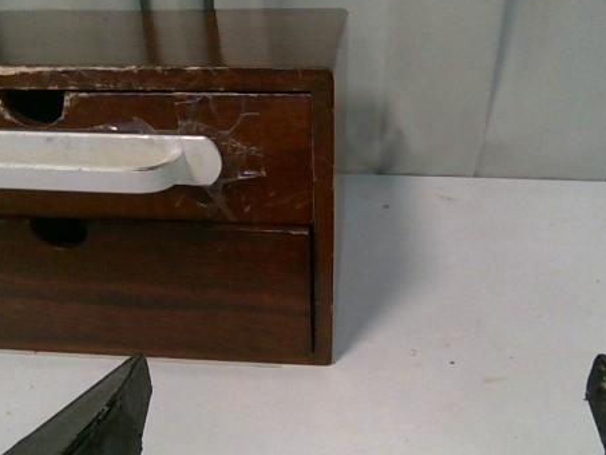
1. For my depth test, please say which of the spot at <522, 134> and the spot at <266, 16> is the farther object. Answer in a sentence.
Of the spot at <522, 134> and the spot at <266, 16>, the more distant from the viewpoint is the spot at <522, 134>.
2. depth from camera for the spot at <155, 159>
Roughly is fine. Answer in a sentence.
The distance from the camera to the spot at <155, 159> is 12 in.
3. The spot at <129, 196> — depth? Roughly is fine. Answer in a sentence.
The z-distance from the camera to the spot at <129, 196> is 13 in.
4. Any idea how far the spot at <129, 196> is from the spot at <266, 16>? Roughly is fine. Answer in a sentence.
In the real scene, the spot at <129, 196> and the spot at <266, 16> are separated by 10 in, point to point.
